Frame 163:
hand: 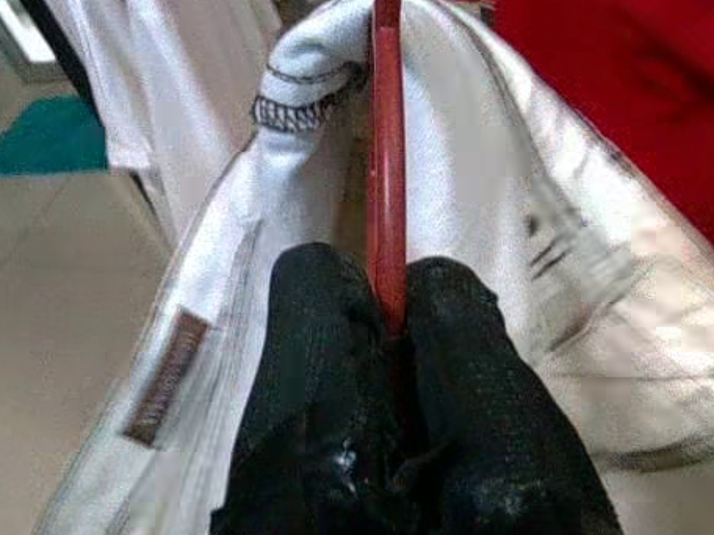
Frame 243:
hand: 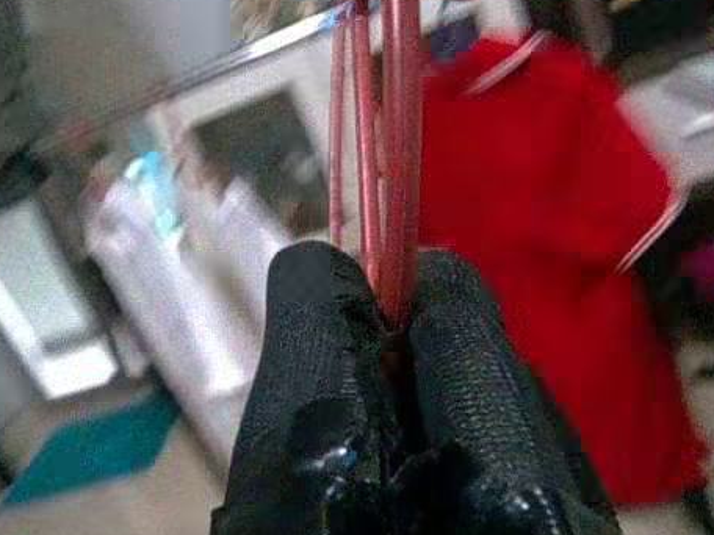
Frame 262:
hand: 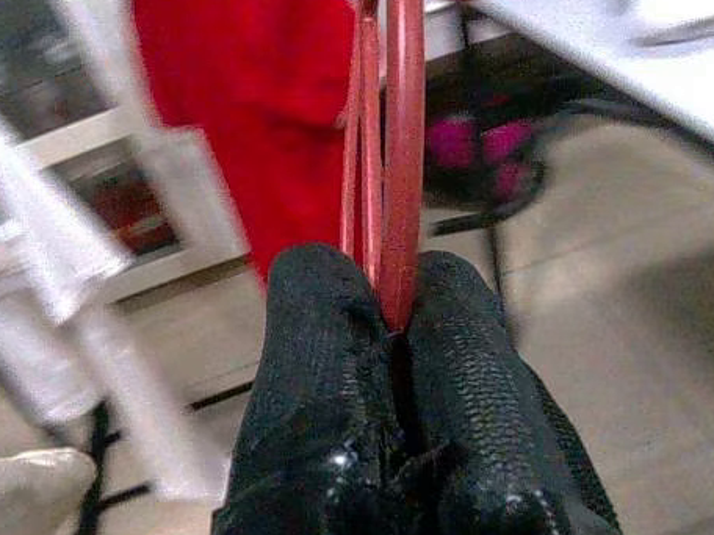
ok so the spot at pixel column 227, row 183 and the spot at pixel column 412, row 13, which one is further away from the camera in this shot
the spot at pixel column 227, row 183
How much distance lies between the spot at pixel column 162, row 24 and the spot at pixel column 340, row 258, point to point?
approximately 79.9 centimeters
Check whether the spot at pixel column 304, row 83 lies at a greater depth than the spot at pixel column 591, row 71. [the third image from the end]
nope
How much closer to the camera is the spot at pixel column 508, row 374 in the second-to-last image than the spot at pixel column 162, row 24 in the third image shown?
71.0 centimeters
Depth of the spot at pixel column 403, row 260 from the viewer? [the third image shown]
approximately 7.5 centimeters
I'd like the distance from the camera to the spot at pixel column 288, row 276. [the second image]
approximately 7.7 centimeters
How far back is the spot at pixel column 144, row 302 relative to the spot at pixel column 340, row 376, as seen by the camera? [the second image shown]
approximately 79.1 centimeters
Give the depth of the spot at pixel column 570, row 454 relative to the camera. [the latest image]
approximately 6.3 centimeters
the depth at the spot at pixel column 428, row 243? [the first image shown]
approximately 12.8 centimeters
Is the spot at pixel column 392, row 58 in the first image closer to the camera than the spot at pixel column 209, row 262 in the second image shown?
yep
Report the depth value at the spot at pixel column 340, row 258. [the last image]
approximately 8.0 centimeters
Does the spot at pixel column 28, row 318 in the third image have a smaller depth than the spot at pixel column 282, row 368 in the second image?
nope
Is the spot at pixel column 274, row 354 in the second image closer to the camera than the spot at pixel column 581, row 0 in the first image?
yep
